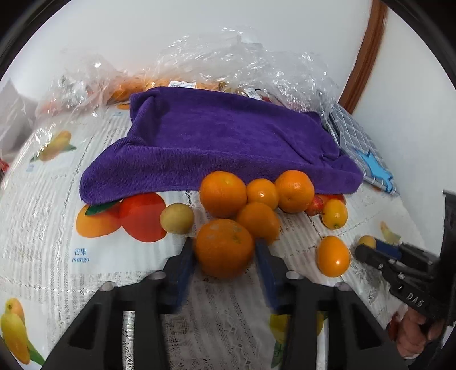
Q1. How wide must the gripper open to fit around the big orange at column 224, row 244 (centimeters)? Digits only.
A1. 3.8

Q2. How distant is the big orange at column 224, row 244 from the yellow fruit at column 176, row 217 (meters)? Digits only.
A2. 0.042

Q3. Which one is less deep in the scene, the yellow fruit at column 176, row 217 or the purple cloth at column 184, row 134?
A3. yellow fruit

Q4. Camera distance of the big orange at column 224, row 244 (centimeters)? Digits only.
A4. 10.1

